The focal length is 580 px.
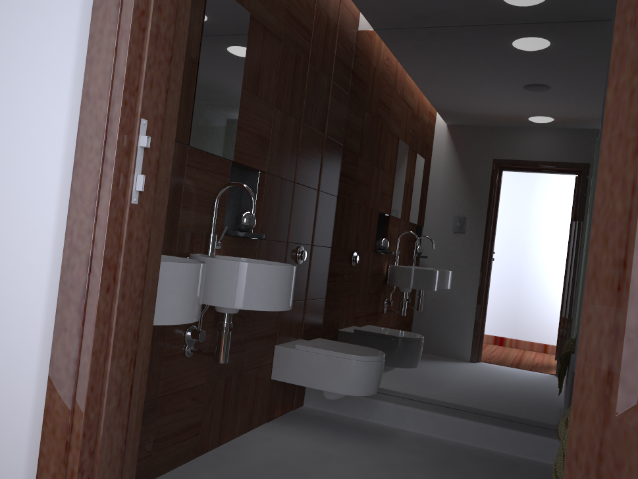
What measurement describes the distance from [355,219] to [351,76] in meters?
0.89

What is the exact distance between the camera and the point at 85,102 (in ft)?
3.04

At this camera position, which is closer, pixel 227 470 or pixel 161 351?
pixel 161 351

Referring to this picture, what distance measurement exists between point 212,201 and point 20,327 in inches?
54.9

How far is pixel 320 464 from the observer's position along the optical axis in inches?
101

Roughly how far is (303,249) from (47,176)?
225cm

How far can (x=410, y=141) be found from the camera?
3474 mm

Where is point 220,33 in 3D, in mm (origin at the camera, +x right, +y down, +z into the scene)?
(-388, -814, 2310)

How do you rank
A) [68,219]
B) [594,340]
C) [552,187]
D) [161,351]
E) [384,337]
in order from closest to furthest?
[594,340] < [68,219] < [161,351] < [552,187] < [384,337]

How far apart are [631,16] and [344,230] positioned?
3009mm

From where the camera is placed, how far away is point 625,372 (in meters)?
0.55

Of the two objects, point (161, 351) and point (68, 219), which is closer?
point (68, 219)

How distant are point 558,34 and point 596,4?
0.89 ft

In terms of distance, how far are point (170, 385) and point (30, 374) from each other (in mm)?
1279

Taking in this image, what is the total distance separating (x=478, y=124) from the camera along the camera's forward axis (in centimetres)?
333

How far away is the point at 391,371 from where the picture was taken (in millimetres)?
3443

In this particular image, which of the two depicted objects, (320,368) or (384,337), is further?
(384,337)

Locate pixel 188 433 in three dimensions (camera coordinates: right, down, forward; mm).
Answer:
(-536, 796, 2397)

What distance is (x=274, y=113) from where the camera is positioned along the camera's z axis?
2.80 m

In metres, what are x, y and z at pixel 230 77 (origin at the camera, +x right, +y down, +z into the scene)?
(-0.37, -0.67, 2.40)

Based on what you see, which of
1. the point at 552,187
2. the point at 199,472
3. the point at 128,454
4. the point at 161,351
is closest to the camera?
the point at 128,454

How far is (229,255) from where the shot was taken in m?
2.55

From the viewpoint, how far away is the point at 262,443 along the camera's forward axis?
275cm
